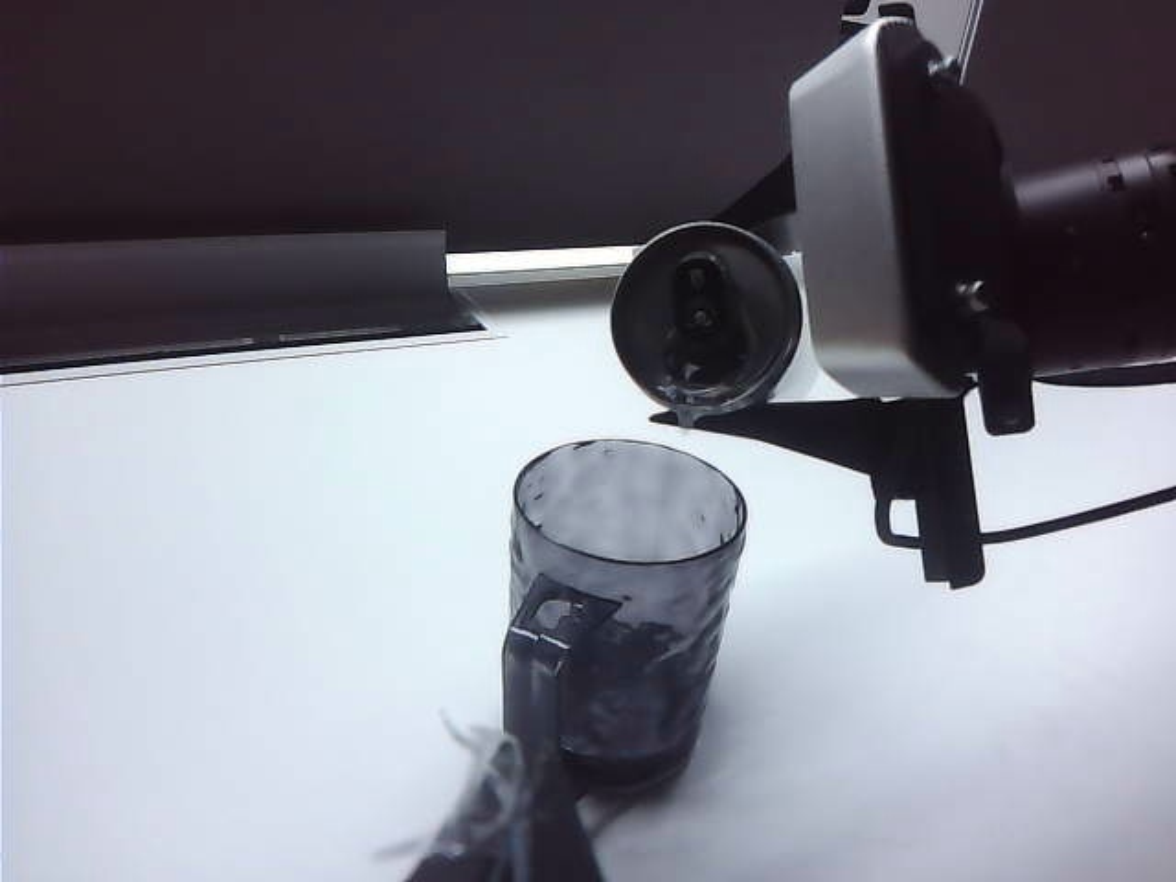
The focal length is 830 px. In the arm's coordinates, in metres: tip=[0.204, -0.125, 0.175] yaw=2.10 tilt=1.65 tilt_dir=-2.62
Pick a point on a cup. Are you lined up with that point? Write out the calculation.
Cup: at (625, 609)
Going straight down, the gripper lands: below the image
Error right in the image: about 0.018 m
Error up in the image: about 0.132 m
Image right, in the arm's axes = (cos(yaw), sin(yaw)) = (cos(2.10), sin(2.10)) = (-0.505, 0.863)
Image up, in the arm's axes = (-sin(yaw), cos(yaw)) = (-0.863, -0.505)
Move = error right * image right + error up * image up = 0.018 * (-0.505, 0.863) + 0.132 * (-0.863, -0.505) = (-0.123, -0.051) m
Goal = tip + move = (0.204, -0.125) + (-0.123, -0.051) = (0.081, -0.176) m
Distance to move = sqrt((-0.123)^2 + (-0.051)^2) = 0.133 m
Lined up (within 0.02 m)? 0.133 >= 0.02, so no
